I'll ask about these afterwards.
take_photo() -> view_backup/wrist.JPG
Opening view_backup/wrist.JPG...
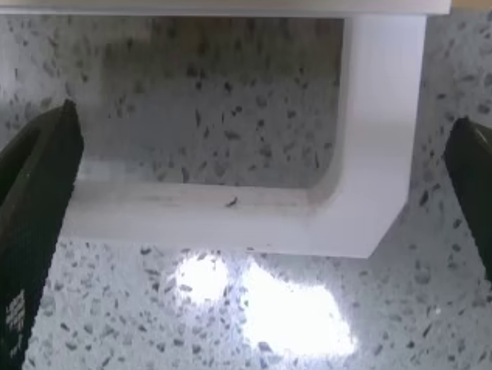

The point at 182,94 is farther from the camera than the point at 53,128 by 1.7 inches.
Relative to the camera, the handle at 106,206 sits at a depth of 4.7 inches.
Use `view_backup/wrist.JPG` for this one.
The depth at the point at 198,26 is 5.6 inches.
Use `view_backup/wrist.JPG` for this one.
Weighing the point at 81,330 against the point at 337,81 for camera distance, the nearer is the point at 337,81.
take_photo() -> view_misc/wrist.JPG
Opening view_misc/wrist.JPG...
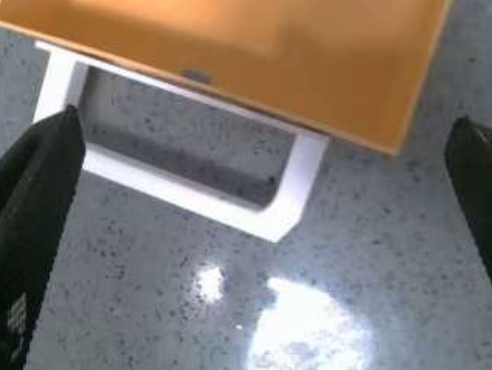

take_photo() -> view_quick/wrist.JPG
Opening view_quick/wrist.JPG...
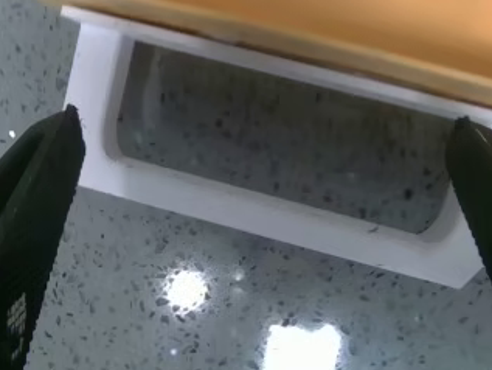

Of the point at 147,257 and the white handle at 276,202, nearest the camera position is the white handle at 276,202.
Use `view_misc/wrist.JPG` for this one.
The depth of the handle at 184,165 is 11.0 inches.
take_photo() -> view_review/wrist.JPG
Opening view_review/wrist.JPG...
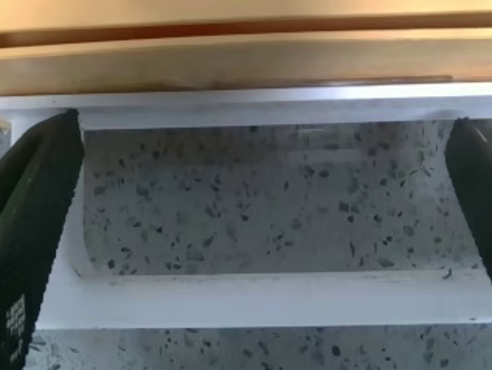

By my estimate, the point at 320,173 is 6.6 inches from the camera.
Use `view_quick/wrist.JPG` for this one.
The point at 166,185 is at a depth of 6.5 inches.
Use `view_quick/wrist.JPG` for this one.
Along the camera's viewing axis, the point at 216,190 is 6.5 inches out.
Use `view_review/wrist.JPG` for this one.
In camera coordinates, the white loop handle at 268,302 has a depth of 5.1 inches.
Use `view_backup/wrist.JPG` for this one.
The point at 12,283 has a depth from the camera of 3.2 inches.
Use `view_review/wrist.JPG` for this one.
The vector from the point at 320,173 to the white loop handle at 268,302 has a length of 2.1 inches.
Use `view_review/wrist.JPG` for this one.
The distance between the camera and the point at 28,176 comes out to 3.7 inches.
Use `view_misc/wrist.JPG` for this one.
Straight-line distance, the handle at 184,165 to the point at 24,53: 4.7 inches.
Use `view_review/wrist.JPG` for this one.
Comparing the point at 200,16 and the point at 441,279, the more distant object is the point at 441,279.
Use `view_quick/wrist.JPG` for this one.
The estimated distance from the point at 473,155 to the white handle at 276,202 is 2.8 inches.
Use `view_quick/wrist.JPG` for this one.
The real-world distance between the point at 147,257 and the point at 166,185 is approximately 1.8 inches.
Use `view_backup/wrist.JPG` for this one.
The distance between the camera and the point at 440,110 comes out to 5.7 inches.
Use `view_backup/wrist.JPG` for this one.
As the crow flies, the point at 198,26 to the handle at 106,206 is 2.3 inches.
